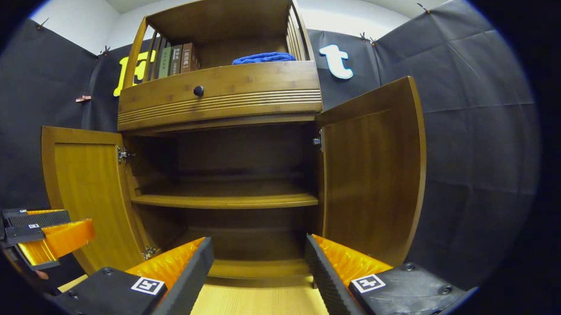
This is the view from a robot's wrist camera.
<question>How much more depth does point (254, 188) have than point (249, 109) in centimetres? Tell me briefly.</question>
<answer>Point (254, 188) sits deeper in the scene than point (249, 109), by 21.0cm.</answer>
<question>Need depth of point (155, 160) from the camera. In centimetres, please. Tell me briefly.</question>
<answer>Point (155, 160) sits 57.7cm from the camera.</answer>
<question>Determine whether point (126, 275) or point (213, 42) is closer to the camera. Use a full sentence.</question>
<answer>Looking at point (126, 275) and point (213, 42), what sits nearer the lens is point (126, 275).</answer>
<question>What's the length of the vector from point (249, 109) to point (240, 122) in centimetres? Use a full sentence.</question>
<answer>The segment joining point (249, 109) and point (240, 122) has a length of 4.3cm.</answer>
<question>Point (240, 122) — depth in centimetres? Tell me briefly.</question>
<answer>Judging by eye, point (240, 122) is 43.1cm from the camera.</answer>
